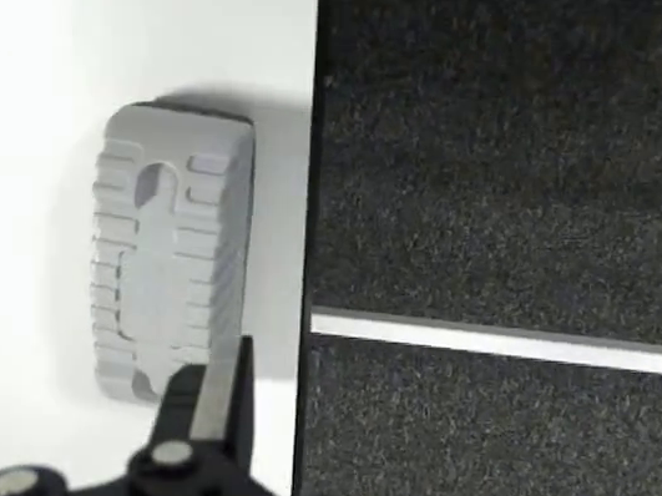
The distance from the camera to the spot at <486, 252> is 118 centimeters.
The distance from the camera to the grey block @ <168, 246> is 33 centimeters.
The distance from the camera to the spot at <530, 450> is 129 centimeters.
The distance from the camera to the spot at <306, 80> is 36 centimeters.
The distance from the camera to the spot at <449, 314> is 122 centimeters.
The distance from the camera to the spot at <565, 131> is 110 centimeters.
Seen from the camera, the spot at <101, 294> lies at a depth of 35 centimeters.
